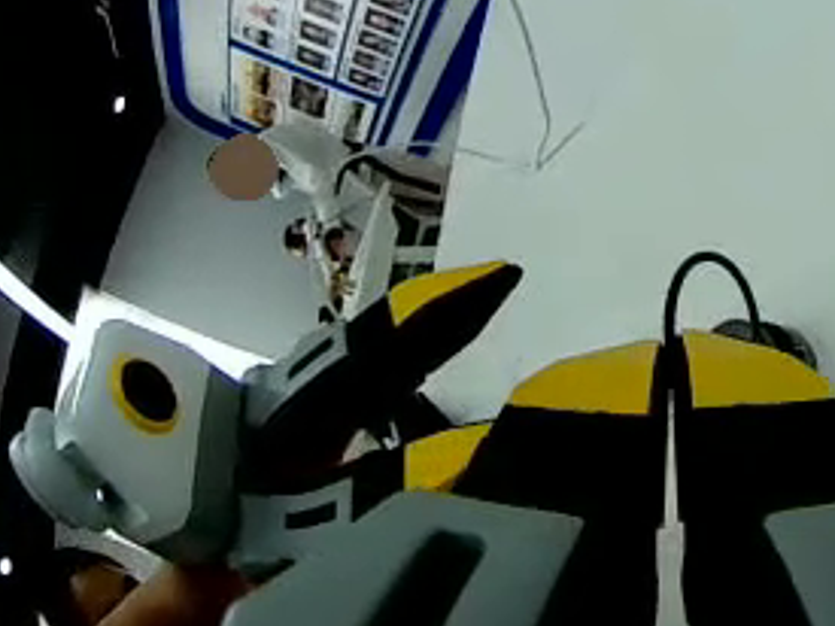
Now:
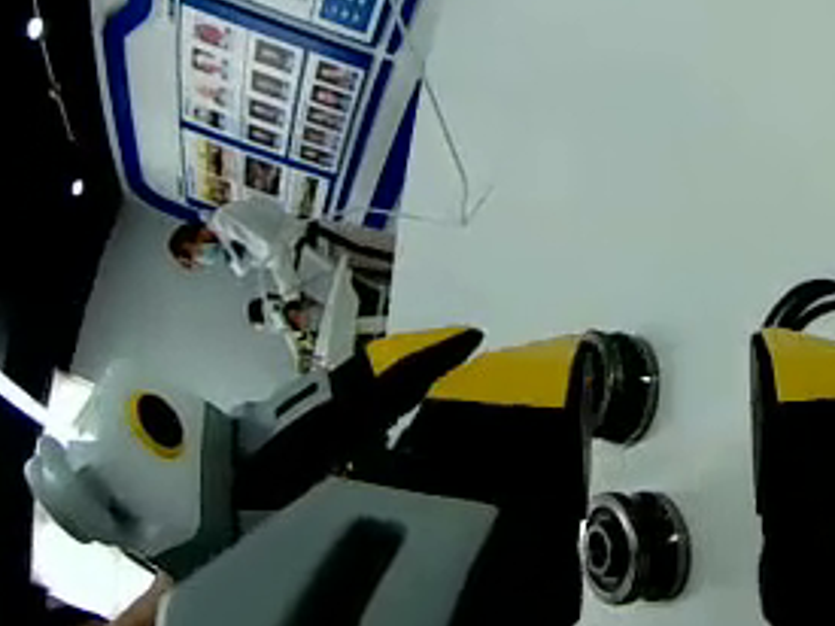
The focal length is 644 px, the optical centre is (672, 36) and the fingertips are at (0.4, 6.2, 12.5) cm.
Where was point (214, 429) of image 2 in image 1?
[218, 398]
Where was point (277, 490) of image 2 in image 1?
[295, 473]
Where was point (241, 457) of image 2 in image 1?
[248, 429]
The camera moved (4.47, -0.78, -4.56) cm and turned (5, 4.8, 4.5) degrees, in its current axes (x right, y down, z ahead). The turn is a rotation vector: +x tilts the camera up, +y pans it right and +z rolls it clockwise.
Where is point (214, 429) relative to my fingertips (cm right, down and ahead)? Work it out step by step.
Same point in image 1: (218, 398)
Lens distortion: too large to triangulate
Depth by eye ≈ 17.4 cm
Right of the camera ≈ -18.6 cm
Down from the camera ≈ 16.0 cm
Offset = (right, down, depth) - fingertips = (-18.6, 16.0, 17.4) - (0.4, 6.2, 12.5) = (-19.0, 9.8, 4.9) cm
Between the fingers? no
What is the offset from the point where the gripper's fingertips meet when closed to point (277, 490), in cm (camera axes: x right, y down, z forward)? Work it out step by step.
Same point in image 1: (295, 473)
Lens distortion: too large to triangulate
Depth by eye ≈ 17.1 cm
Right of the camera ≈ -15.6 cm
Down from the camera ≈ 18.0 cm
Offset = (right, down, depth) - fingertips = (-15.6, 18.0, 17.1) - (0.4, 6.2, 12.5) = (-16.0, 11.8, 4.6) cm
Between the fingers? no
